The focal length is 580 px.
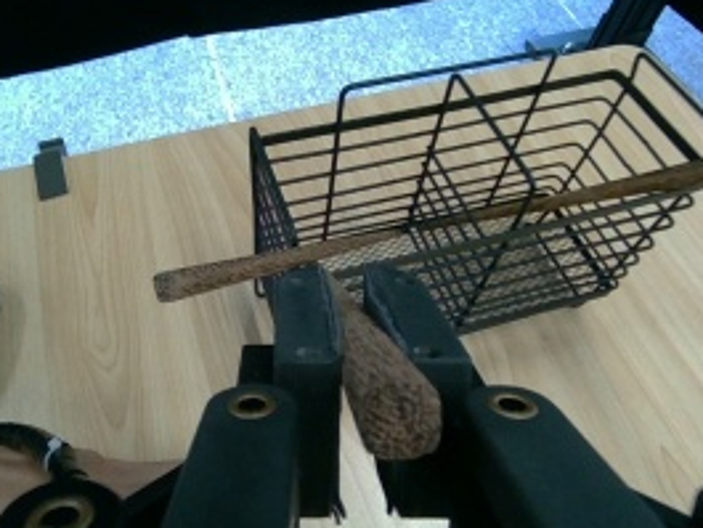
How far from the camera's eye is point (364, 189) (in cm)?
42.3

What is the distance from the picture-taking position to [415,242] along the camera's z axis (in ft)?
1.199

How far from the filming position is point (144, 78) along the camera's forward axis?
55.02 inches

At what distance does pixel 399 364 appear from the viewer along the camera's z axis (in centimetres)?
8.0

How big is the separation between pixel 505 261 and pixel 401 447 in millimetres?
336

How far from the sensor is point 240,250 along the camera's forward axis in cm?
38.6

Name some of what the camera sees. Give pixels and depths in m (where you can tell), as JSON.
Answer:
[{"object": "basket", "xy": [529, 163]}, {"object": "brown wooden chopstick", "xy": [378, 375], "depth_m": 0.078}]

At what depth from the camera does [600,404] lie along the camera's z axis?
34.8cm

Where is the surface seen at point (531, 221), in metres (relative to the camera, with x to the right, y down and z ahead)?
(0.121, -0.029, 0.407)

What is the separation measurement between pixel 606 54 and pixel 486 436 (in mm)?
560

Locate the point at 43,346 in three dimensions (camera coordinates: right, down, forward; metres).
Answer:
(-0.188, 0.050, 0.333)

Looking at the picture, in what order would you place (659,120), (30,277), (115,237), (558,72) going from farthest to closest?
(558,72) → (115,237) → (30,277) → (659,120)

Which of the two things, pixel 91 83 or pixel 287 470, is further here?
pixel 91 83

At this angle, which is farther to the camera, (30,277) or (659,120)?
(30,277)

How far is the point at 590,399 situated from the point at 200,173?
0.982ft

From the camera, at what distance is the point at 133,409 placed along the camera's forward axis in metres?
0.318

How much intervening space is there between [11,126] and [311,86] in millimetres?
717

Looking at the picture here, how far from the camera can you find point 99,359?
33.2 centimetres
